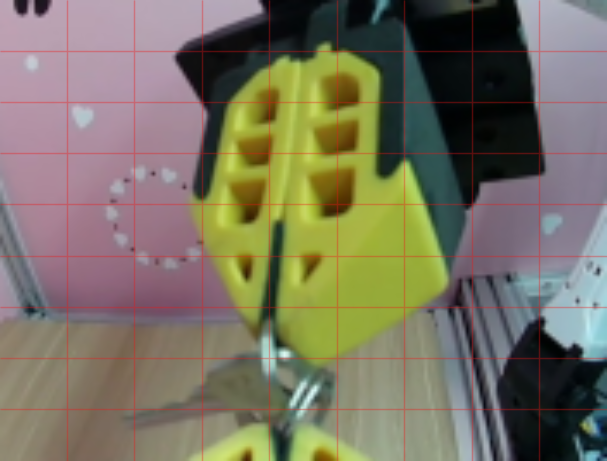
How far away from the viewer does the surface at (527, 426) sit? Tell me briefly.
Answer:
Estimated at 16.6 inches.
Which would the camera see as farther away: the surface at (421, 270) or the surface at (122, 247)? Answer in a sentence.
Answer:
The surface at (122, 247) is further away.
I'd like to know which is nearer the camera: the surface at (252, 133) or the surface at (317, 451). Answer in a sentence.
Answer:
The surface at (317, 451) is in front.
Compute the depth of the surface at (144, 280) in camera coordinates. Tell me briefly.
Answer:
Roughly 30.7 inches from the viewpoint.
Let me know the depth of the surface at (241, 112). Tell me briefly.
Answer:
Depth: 4.8 inches.
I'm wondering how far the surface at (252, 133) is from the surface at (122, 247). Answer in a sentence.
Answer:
They're about 27.4 inches apart.
